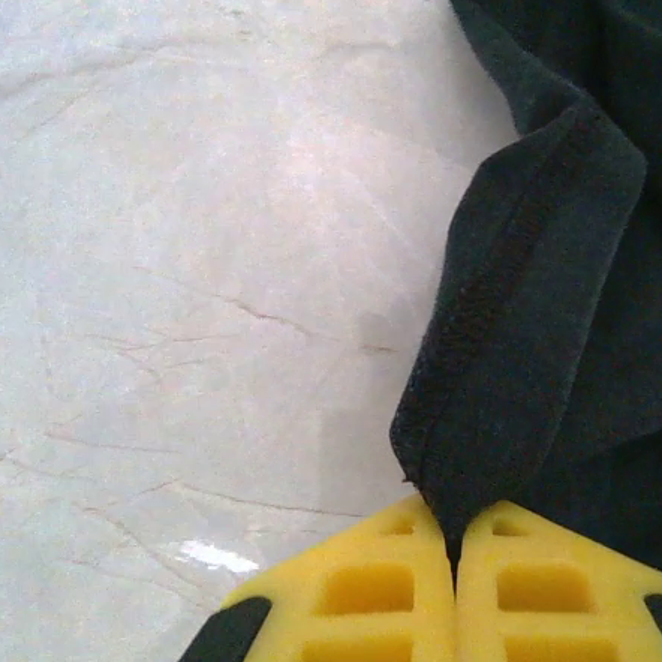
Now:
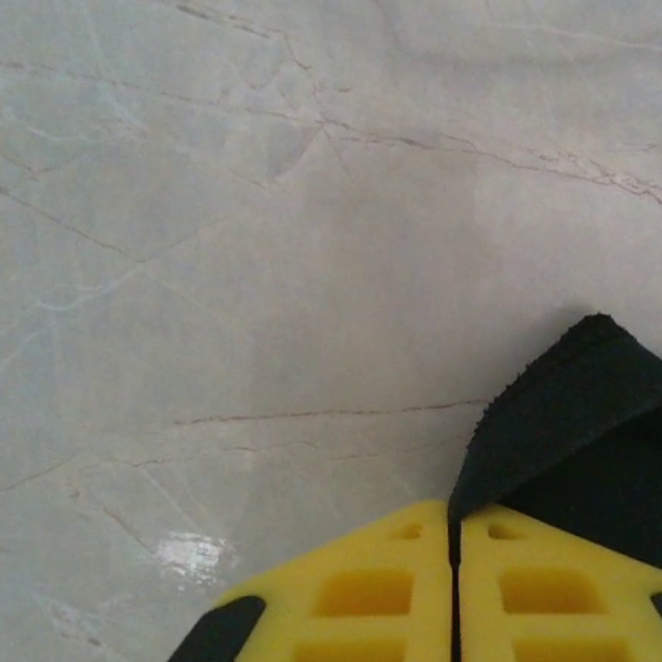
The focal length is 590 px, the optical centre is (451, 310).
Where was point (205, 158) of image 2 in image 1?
out of view
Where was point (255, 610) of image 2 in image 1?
on the gripper
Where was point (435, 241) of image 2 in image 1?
out of view
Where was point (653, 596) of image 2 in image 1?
on the gripper
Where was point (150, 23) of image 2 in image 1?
out of view
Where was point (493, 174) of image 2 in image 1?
out of view
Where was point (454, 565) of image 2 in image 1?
on the gripper
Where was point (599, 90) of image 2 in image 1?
out of view
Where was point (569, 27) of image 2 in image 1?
out of view
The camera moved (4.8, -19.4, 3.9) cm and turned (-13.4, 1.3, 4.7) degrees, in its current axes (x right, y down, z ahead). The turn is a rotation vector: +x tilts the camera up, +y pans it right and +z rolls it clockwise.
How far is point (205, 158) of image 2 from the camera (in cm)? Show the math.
Match in image 1: out of view, so can't triangulate
Depth ~ 9.7 cm
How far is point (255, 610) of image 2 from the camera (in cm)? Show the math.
Match in image 1: it moves with the camera, so can't triangulate
Depth ~ 6.0 cm
